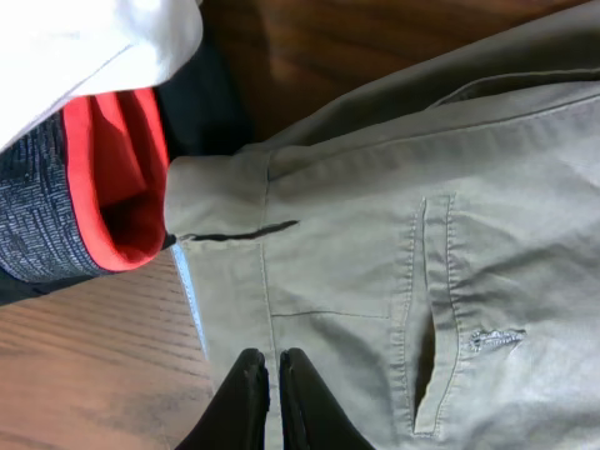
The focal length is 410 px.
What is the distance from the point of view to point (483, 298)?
0.230 meters

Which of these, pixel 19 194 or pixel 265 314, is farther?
pixel 265 314

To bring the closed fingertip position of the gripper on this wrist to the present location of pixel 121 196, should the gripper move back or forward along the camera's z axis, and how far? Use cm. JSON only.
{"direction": "forward", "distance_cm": 5.2}

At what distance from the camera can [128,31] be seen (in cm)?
10.3

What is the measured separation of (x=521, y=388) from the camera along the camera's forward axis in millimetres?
241

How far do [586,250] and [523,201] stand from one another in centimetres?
4.7

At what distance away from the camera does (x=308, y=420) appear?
0.200 ft

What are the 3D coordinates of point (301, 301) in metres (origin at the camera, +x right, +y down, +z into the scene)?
(0.001, 0.044, 0.232)

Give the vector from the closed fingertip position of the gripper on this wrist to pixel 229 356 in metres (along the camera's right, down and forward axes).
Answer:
(-0.035, 0.045, 0.144)

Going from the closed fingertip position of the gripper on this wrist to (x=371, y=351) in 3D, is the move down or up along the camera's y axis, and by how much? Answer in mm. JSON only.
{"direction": "down", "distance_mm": 39}

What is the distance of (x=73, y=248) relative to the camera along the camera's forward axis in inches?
4.74

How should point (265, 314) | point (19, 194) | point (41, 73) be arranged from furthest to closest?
1. point (265, 314)
2. point (19, 194)
3. point (41, 73)

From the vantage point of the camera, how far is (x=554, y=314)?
0.232 metres

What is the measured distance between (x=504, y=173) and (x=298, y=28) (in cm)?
12.9

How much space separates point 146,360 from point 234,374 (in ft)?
0.635

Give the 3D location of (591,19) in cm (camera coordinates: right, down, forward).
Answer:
(14.0, -9.9, 20.3)

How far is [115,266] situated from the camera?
0.126 metres

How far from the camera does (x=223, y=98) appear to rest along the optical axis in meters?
0.164

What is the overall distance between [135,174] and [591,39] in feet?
0.726

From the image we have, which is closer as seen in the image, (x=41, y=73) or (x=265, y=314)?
(x=41, y=73)

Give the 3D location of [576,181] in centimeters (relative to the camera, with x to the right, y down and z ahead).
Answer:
(14.2, -2.2, 21.7)

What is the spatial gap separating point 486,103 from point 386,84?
50 millimetres

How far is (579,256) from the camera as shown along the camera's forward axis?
0.227m

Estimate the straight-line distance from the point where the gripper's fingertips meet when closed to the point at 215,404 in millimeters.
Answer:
31

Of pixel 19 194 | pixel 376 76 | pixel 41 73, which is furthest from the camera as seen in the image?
pixel 376 76

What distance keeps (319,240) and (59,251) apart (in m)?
0.133

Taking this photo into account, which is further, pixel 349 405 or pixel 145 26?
pixel 349 405
